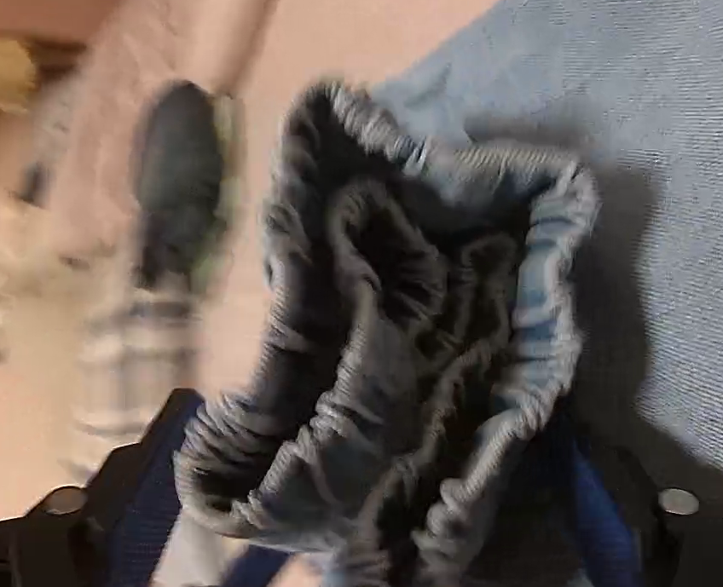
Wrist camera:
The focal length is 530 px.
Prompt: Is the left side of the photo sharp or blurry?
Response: The left side is noticeably blurry.

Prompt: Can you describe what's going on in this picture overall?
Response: A gripper with black and blue parts at the bottom of the view is close to a bunched-up, greyish-blue piece of fabric with gathered, ruffled edges. Beneath and beside it are a light blue textured fabric and a pinkish surface. On the left, a dark rounded shape and something with a checked pattern appear blurred.

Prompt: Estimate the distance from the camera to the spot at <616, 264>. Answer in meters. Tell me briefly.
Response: Approximately 0.116 m.

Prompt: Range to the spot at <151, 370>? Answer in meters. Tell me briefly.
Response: About 0.762 m from the camera.

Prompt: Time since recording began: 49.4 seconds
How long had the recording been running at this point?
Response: It had been running for 49.4 seconds.

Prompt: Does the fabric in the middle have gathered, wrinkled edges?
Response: Yes, its edges are clearly gathered and wrinkled.

